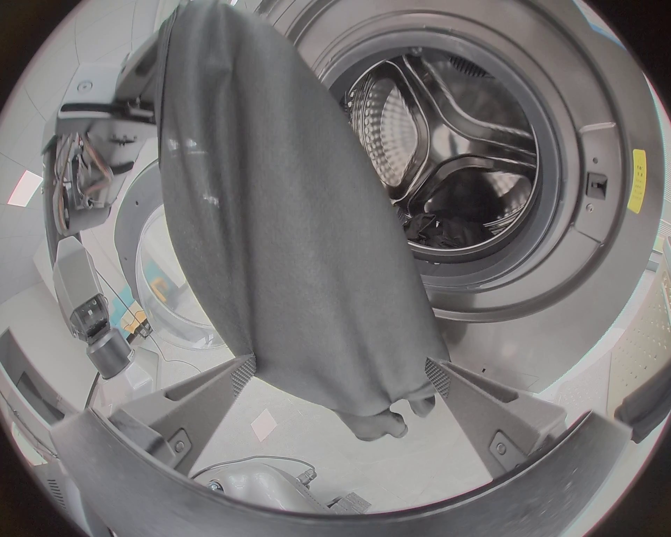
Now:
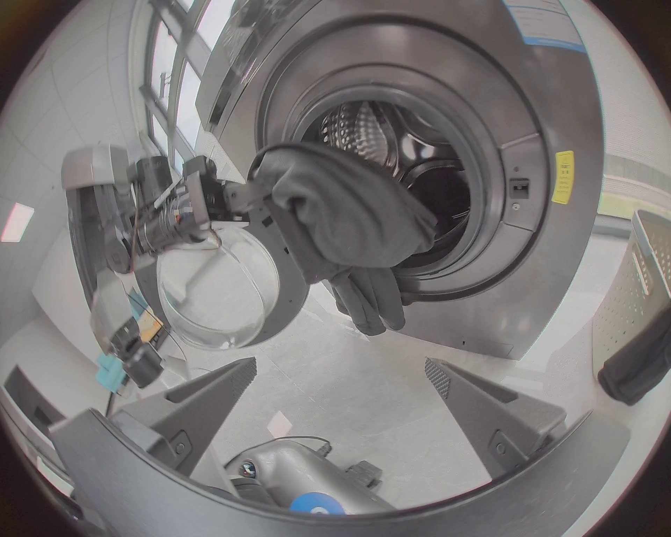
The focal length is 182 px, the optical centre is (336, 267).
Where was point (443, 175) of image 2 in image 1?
[473, 177]
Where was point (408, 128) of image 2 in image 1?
[442, 118]
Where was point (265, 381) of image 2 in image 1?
[250, 385]
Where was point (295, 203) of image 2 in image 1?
moved
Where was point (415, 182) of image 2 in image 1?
[441, 184]
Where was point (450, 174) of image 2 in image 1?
[480, 177]
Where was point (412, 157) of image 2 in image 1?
[444, 153]
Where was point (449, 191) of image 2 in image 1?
[480, 195]
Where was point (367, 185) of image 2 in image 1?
moved
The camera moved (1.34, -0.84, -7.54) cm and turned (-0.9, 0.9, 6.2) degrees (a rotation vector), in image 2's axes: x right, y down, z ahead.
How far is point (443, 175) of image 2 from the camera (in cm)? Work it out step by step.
Same point in image 1: (473, 177)
Lens distortion: too large to triangulate
Depth by eye ≈ 41.1 cm
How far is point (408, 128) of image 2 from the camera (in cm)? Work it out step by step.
Same point in image 1: (442, 118)
Lens distortion: too large to triangulate
Depth by eye ≈ 35.2 cm
